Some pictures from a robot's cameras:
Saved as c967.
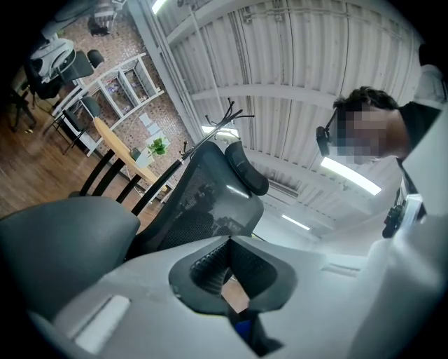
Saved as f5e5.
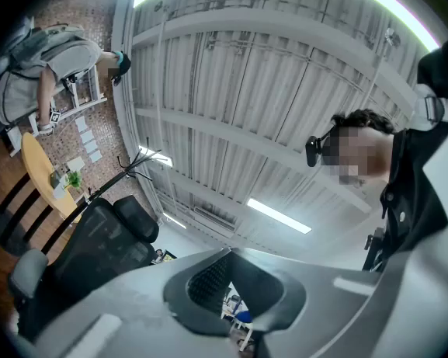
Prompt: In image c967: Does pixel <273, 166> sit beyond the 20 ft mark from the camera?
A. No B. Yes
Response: A. No

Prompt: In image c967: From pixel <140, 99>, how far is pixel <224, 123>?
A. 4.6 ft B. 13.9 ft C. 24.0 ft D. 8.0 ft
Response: D. 8.0 ft

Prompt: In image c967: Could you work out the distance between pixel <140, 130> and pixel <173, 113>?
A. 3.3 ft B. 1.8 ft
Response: A. 3.3 ft

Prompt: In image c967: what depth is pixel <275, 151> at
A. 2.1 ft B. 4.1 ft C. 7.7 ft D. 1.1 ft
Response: C. 7.7 ft

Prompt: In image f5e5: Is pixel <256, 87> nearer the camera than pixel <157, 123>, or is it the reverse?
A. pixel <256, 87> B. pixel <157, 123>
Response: A. pixel <256, 87>

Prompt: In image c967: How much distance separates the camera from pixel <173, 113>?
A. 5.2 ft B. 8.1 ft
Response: B. 8.1 ft

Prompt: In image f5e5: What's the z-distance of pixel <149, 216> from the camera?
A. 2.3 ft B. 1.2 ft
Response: A. 2.3 ft

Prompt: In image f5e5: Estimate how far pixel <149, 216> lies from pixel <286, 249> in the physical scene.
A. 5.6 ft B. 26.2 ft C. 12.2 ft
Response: C. 12.2 ft

